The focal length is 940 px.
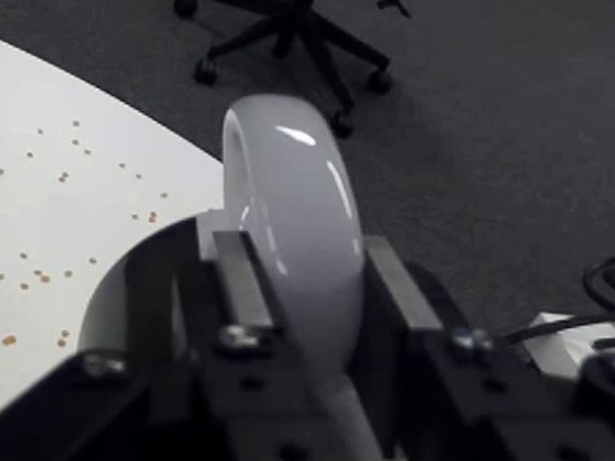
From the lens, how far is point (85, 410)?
4.28 inches

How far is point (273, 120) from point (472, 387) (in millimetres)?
68

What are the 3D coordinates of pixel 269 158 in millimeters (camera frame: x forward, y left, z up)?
(165, 7, 13)

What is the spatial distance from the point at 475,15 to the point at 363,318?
12.061 ft

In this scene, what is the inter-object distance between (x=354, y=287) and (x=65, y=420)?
63mm

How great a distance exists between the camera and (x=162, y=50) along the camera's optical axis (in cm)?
245.6

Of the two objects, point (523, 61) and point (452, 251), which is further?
point (523, 61)

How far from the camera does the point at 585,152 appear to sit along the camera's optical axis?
3.04m

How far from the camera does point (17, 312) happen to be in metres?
0.47

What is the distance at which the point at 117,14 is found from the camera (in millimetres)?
2523

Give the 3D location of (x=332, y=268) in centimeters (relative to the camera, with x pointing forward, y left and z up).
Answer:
(15.7, -0.4, -0.6)

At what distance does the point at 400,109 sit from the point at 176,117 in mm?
778

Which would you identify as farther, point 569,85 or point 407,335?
point 569,85

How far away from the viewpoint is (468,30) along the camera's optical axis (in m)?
3.52

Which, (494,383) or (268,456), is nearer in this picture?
(268,456)

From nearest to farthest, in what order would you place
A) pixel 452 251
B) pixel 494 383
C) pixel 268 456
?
pixel 268 456 < pixel 494 383 < pixel 452 251

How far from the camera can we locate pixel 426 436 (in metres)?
0.13

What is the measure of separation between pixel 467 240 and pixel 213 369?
2.23 meters

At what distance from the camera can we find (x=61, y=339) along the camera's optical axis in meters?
0.47

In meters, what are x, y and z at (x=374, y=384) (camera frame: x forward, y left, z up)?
(0.151, -0.009, -0.024)

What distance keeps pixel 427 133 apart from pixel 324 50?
0.37m

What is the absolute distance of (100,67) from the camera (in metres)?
2.25

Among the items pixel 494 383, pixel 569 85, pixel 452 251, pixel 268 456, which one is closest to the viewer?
pixel 268 456
